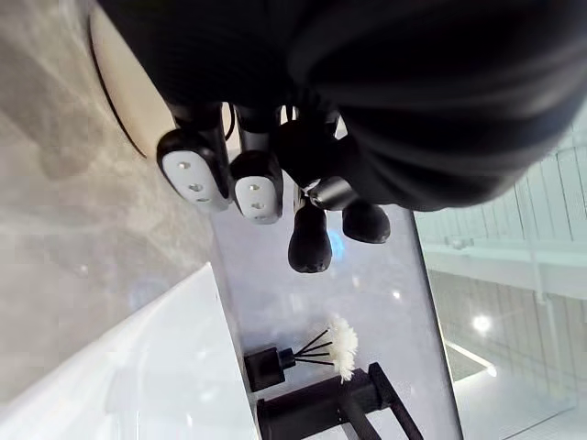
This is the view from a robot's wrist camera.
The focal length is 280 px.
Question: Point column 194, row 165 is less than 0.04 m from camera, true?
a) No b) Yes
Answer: a

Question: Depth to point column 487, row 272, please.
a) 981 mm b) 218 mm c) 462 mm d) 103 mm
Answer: c

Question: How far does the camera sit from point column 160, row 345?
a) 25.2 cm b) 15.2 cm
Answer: b

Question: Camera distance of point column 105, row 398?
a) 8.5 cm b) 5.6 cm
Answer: a

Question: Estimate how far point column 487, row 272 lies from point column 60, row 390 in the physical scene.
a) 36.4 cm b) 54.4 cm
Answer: b

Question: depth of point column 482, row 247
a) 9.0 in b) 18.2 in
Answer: b

